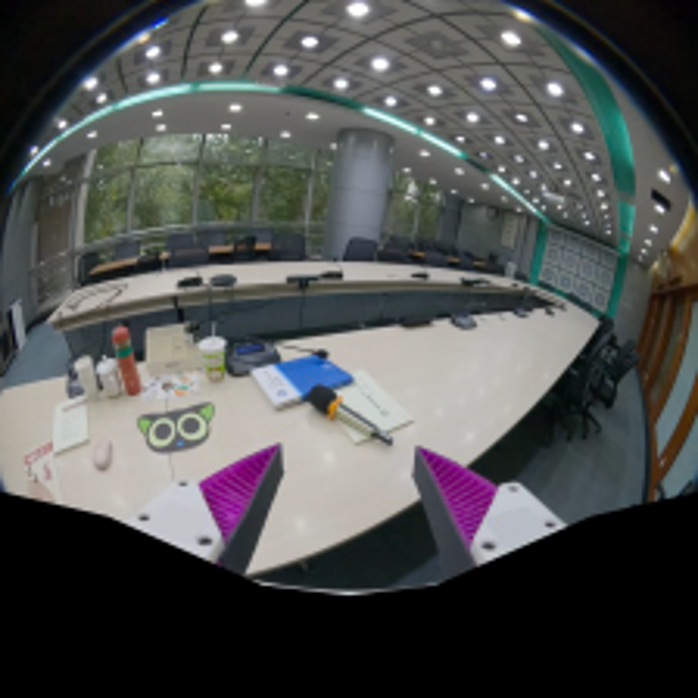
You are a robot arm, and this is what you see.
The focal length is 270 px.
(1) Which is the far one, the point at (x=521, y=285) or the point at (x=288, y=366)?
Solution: The point at (x=521, y=285)
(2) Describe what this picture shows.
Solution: A fisheye view of a large conference room shows a gripper with purple-lined fingers in front of a long pale table holding a microphone, a blue folder, bottles and a cat-face mat.
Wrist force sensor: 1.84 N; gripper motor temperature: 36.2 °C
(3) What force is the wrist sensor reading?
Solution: The wrist force sensor reads 1.84 N.
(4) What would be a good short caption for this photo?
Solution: Gripper over a cluttered meeting table
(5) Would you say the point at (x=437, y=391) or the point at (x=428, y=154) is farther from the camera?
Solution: The point at (x=428, y=154)
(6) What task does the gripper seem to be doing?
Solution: It may be about to pick something up from the table, but its jaws are open and empty, so the exact task isn't clear.
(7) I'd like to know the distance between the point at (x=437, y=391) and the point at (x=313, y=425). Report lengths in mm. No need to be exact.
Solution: 492 mm
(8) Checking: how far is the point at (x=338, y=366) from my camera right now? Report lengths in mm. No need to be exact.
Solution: 1035 mm
